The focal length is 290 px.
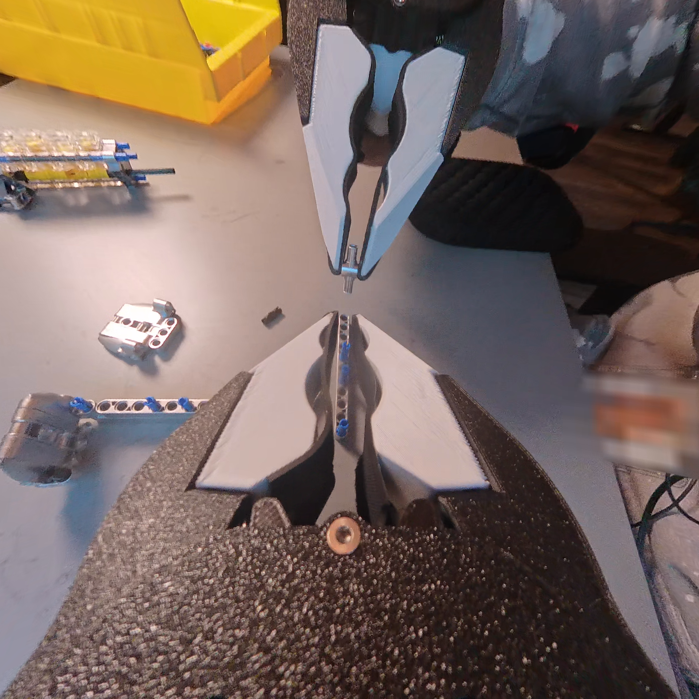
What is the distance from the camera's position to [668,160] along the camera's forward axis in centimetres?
214.5

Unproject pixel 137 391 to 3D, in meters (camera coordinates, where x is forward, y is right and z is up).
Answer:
(0.171, -0.124, -0.025)

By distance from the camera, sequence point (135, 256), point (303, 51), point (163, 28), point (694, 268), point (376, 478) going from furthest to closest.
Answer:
point (694, 268) → point (163, 28) → point (135, 256) → point (303, 51) → point (376, 478)

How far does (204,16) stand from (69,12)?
19.6 cm

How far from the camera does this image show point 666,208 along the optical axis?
70.24 inches

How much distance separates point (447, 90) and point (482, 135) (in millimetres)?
348

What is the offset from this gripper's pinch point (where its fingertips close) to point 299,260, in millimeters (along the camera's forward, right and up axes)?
(88, -41, 59)

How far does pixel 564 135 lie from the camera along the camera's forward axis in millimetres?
873

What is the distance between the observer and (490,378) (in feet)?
0.681

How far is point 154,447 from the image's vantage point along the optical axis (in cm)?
15.8

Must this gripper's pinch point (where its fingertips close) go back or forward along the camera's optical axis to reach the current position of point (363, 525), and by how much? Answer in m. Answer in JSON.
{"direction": "back", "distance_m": 0.098}

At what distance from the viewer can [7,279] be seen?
0.196m

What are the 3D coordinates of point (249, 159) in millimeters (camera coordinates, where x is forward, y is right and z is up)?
(302, -103, 195)

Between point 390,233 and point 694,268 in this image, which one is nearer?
point 390,233

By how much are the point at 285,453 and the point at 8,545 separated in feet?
0.529

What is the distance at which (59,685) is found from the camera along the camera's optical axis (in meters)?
0.038

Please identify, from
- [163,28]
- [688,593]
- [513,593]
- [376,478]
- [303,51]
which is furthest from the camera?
[163,28]

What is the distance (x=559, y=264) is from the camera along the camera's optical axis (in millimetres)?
338

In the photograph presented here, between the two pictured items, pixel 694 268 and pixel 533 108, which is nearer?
pixel 533 108

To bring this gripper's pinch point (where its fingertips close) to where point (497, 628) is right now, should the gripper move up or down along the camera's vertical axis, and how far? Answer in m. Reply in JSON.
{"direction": "down", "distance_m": 0.054}

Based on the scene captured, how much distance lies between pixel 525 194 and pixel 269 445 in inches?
13.82

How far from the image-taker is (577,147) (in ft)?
3.081

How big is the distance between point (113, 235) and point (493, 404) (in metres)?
0.309

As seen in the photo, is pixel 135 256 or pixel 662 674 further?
pixel 135 256

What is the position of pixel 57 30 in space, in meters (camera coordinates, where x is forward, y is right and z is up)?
(0.268, -0.267, 0.292)

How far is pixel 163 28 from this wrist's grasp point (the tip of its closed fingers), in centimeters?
31.8

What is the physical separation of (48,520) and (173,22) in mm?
369
